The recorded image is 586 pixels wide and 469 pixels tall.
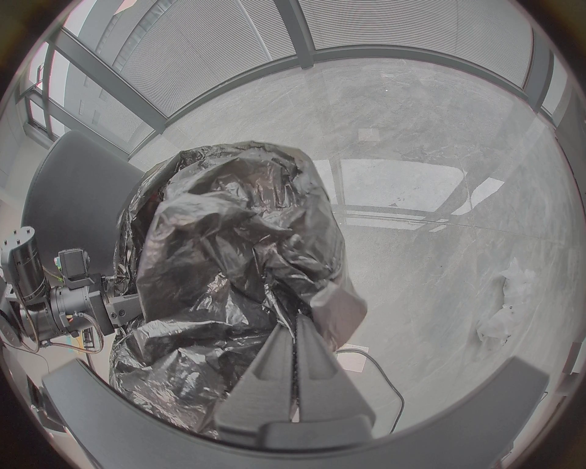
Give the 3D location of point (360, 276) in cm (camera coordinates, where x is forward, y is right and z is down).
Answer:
(28.4, 13.1, 7.9)

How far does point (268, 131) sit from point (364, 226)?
1.488 ft

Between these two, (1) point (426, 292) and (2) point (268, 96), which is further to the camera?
(2) point (268, 96)

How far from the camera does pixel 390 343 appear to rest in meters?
0.227

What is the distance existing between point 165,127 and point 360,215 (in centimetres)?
191.2

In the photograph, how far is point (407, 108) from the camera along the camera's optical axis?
1.069ft

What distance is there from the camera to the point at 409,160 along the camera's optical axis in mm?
295

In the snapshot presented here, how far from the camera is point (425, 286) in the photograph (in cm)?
23.4

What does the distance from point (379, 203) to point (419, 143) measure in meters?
0.212

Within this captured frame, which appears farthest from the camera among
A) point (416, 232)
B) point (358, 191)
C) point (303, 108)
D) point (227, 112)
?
point (227, 112)

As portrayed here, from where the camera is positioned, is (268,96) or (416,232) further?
(268,96)

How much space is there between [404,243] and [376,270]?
0.077 metres

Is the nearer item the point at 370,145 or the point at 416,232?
the point at 416,232

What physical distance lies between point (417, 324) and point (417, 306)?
0.117 feet

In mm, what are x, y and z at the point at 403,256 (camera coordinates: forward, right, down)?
(264, 214, 41)

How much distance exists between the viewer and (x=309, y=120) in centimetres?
43.4

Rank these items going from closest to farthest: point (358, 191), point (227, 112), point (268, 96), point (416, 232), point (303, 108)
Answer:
point (416, 232)
point (358, 191)
point (303, 108)
point (268, 96)
point (227, 112)

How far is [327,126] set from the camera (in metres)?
0.402

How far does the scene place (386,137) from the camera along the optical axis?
32.8 cm

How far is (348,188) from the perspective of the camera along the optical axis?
0.334 metres

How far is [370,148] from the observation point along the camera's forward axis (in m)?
0.336

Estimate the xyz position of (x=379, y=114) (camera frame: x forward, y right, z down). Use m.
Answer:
(0.352, 0.251, -0.347)

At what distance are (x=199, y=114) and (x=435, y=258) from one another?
1.422 meters
